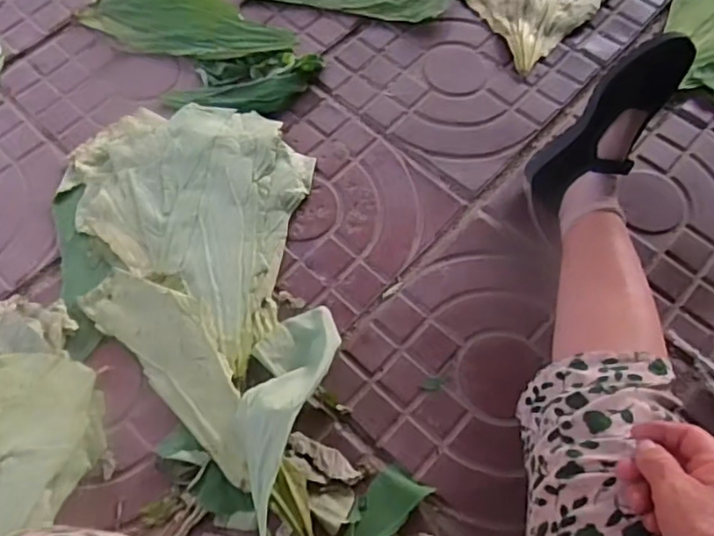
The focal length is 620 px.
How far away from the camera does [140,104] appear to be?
31.84 inches

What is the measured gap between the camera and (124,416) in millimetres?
651

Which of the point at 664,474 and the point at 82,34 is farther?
the point at 82,34

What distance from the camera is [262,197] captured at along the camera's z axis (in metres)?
0.743

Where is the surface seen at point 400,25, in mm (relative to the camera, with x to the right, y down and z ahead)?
(62, -355, 893)

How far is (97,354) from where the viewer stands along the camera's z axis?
67.3cm

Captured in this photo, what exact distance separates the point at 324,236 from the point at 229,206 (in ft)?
0.391

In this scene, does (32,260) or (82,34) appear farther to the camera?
(82,34)

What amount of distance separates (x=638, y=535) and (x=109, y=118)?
2.439 ft

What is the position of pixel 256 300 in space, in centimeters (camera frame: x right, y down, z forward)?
(-11.3, 3.5, 69.5)

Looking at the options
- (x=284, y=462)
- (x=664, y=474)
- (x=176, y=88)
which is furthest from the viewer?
(x=176, y=88)

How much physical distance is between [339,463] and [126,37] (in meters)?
0.653

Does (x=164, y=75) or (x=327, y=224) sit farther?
(x=164, y=75)

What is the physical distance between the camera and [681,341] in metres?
0.701

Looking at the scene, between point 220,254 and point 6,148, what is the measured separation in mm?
327

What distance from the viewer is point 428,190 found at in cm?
78.1

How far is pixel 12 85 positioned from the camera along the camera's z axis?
828 mm

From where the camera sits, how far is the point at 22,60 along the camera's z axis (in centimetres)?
84.7

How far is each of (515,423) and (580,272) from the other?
6.72 inches

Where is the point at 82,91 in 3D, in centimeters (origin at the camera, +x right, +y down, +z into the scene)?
(-37.2, -23.9, 82.7)

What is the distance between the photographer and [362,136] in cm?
81.0

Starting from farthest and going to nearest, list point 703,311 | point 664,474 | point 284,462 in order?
point 703,311 → point 284,462 → point 664,474

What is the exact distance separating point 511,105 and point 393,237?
26.3 cm
